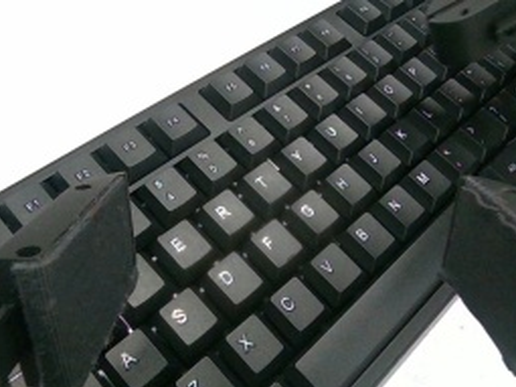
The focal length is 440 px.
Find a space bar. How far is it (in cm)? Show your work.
Location: (334, 361)
Edges: (364, 294), (400, 327)
Span in the image = sqrt((400 - 364)^2 + (327 - 294)^2) = 49 px
Real span: about 1.5 cm
Depth = focal length * real span / span in the image = 440 * 1.5 / 49 = 13.5 cm
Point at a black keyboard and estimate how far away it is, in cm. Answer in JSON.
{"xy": [294, 163], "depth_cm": 16.3}
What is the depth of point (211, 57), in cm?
20.7
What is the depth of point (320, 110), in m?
0.18
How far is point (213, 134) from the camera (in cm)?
16.7
